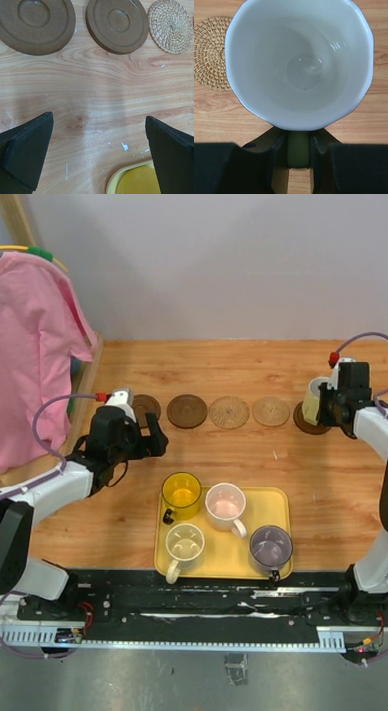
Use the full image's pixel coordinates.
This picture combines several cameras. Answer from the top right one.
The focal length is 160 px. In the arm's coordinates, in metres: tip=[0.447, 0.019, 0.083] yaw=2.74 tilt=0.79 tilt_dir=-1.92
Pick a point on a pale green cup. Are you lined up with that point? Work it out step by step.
Pale green cup: pixel (300, 60)
Where the gripper would land if it went straight down: (300, 116)
Offset right in the image ≈ 0.004 m
Offset up in the image ≈ 0.047 m
Image right, in the arm's axes = (cos(yaw), sin(yaw)) = (cos(2.74), sin(2.74)) = (-0.920, 0.391)
Image up, in the arm's axes = (-sin(yaw), cos(yaw)) = (-0.391, -0.920)
Move = offset right × image right + offset up × image up = 0.004 × (-0.920, 0.391) + 0.047 × (-0.391, -0.920) = (-0.022, -0.042) m
Target = tip + move = (0.447, 0.019) + (-0.022, -0.042) = (0.425, -0.023) m
Distance to move = √((-0.022)² + (-0.042)²) = 0.047 m
Lined up (within 0.02 m)? 0.047 ≥ 0.02, so no
